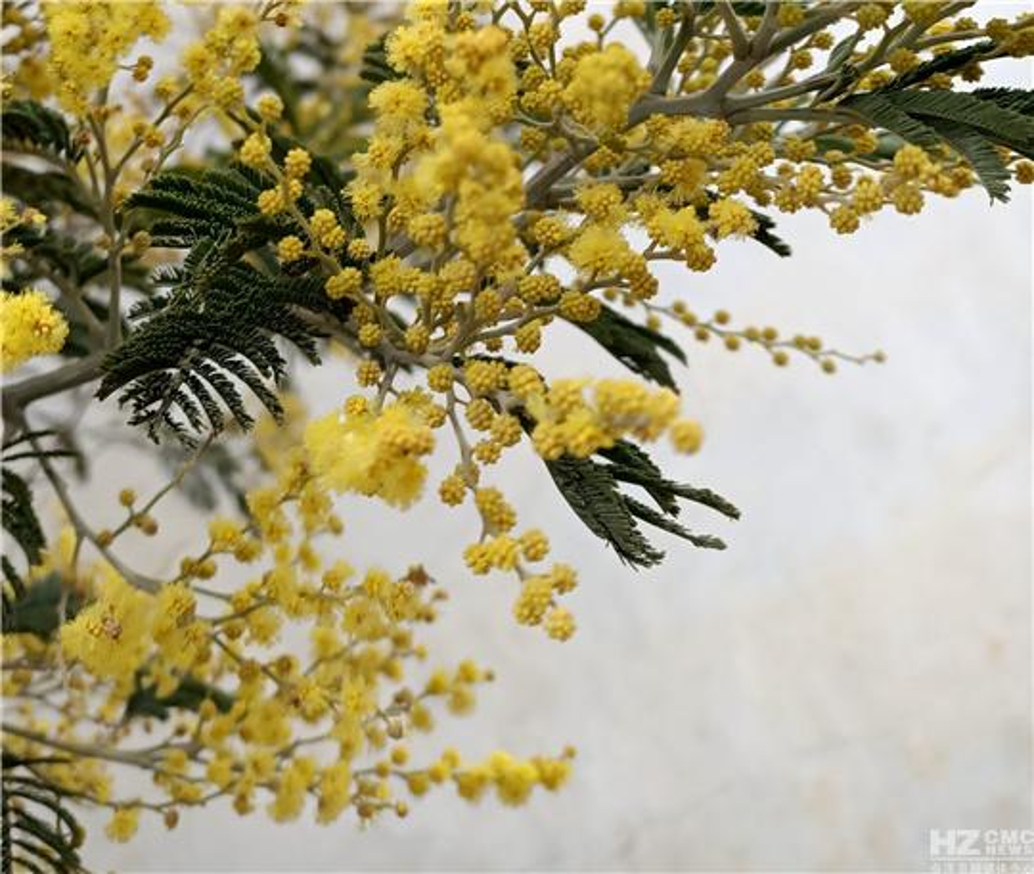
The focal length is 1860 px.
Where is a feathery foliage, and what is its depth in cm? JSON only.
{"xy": [629, 510], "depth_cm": 31.0}
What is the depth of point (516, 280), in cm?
31.0
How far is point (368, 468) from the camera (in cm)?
27.8
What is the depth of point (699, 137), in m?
0.311
